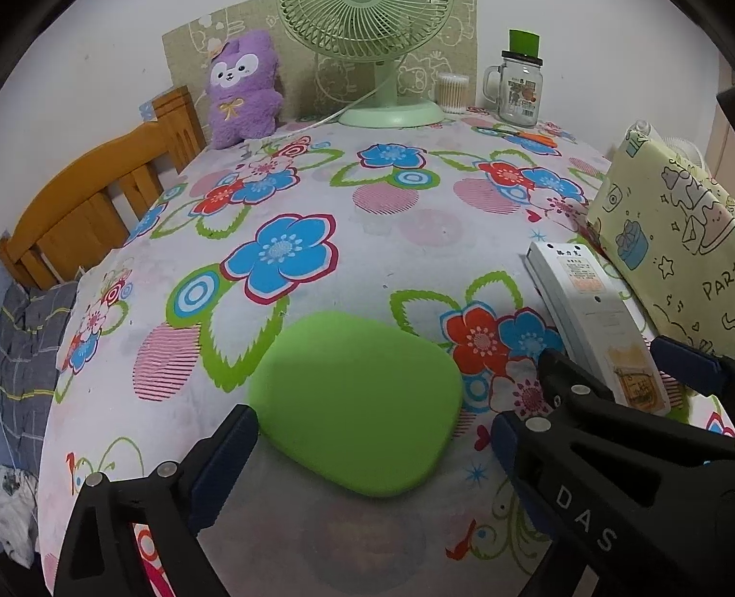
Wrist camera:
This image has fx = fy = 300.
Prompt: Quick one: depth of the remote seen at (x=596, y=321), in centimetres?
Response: 11.4 cm

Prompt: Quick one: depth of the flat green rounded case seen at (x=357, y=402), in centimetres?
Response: 11.5 cm

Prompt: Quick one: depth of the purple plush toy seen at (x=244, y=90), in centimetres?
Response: 35.7 cm

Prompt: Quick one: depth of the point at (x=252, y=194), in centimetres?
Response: 26.8 cm

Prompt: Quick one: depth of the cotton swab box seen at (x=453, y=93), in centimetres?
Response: 41.9 cm

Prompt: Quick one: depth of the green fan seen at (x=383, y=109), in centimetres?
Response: 38.8 cm

